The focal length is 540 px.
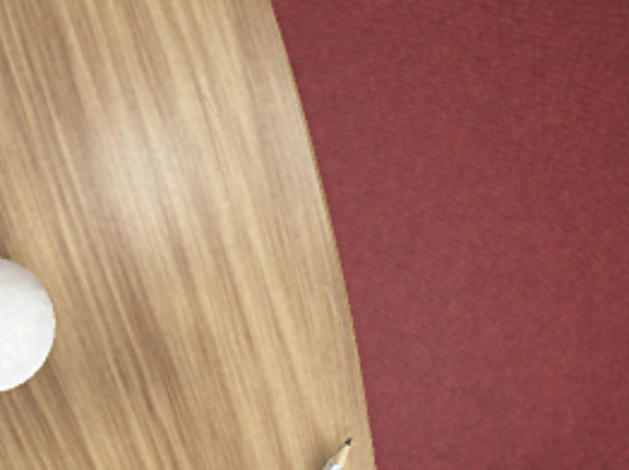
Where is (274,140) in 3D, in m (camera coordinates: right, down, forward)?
(-0.015, -0.038, 0.214)

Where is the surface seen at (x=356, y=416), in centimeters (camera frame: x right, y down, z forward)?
(2.2, 8.5, 24.6)

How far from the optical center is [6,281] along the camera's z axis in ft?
0.54

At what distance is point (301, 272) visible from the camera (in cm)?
22.7

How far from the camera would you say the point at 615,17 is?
1274mm

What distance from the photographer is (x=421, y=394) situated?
52.61 inches

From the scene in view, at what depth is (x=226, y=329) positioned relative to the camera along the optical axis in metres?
0.22

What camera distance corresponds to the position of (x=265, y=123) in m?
0.21

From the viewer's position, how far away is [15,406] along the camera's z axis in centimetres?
20.8

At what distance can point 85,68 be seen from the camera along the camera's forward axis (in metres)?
0.19

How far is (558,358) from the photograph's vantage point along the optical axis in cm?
142.0
